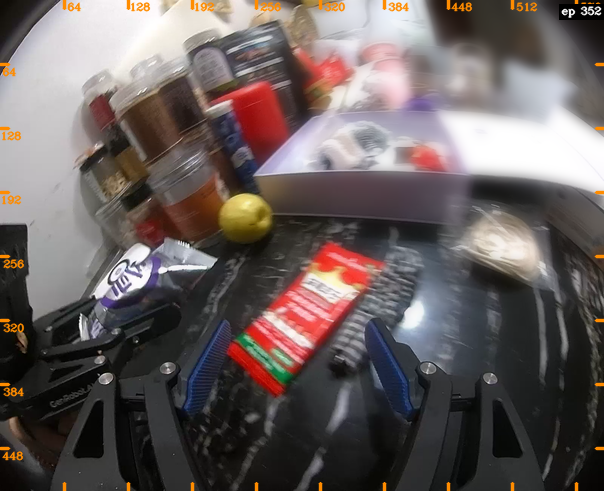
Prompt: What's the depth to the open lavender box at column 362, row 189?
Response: about 8 in

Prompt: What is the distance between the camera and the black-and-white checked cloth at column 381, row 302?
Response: about 6 in

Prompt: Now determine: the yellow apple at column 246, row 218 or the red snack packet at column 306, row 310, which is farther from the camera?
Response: the yellow apple

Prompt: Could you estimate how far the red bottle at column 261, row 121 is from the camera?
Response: about 11 in

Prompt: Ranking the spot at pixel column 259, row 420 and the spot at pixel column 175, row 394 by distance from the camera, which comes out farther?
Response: the spot at pixel column 259, row 420

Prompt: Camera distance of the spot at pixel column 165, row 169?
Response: about 9 in

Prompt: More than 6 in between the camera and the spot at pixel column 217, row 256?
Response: yes

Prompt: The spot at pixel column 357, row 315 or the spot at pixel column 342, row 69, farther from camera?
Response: the spot at pixel column 342, row 69

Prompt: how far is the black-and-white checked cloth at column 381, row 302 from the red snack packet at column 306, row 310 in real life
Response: about 2 in

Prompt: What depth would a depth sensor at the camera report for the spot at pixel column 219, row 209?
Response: about 10 in

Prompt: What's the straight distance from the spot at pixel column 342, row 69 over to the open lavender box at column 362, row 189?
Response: about 15 in

